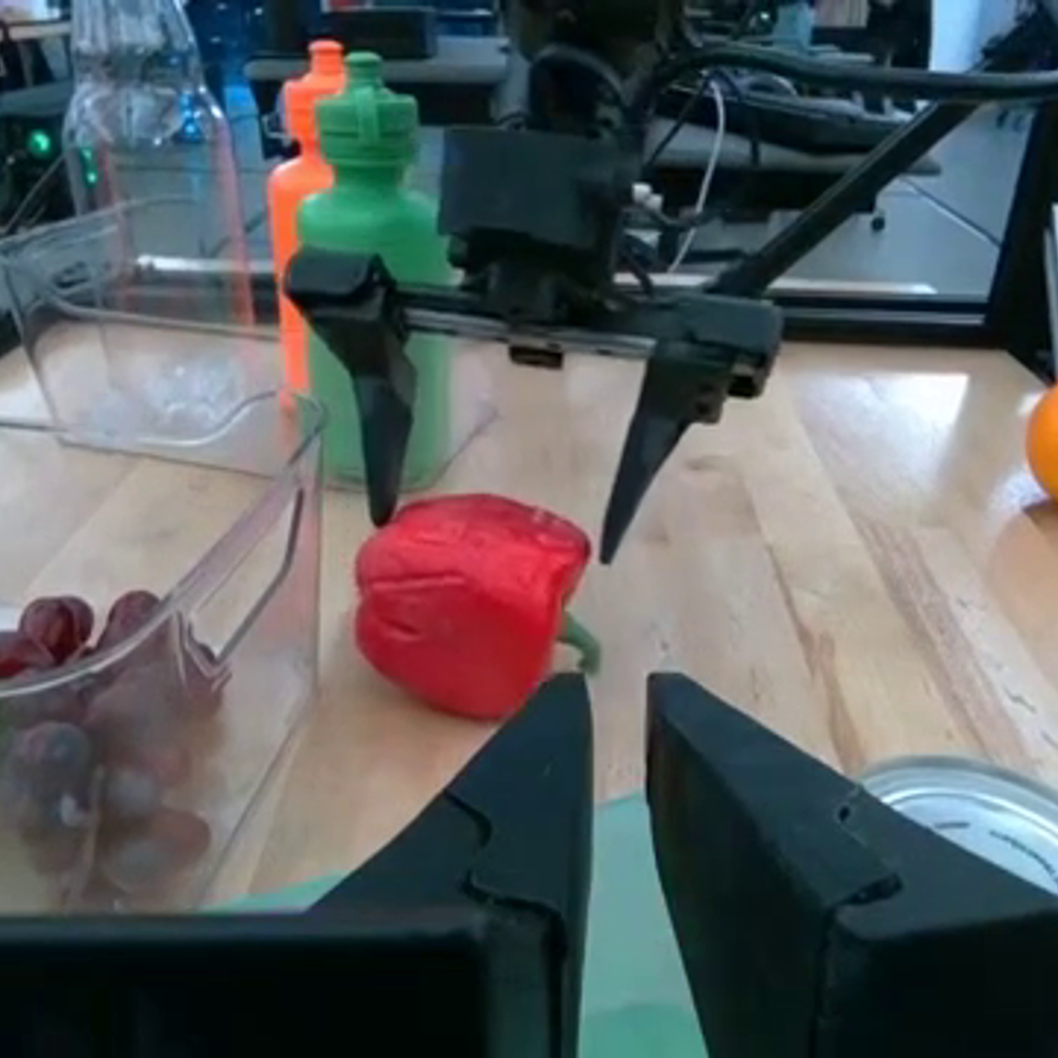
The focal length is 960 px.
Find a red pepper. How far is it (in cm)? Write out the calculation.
Location: (471, 568)
Edge pixels: (476, 495), (476, 715)
Span in the image = 715 − 495 = 220 px
Real span ≈ 7.9 cm
Depth = focal length × real span ÷ span in the image = 960 × 7.9 ÷ 220 = 34.5 cm
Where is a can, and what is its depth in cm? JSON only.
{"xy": [974, 803], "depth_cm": 27.3}
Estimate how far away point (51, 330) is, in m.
0.503
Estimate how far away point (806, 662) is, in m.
0.381
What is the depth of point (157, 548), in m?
0.445
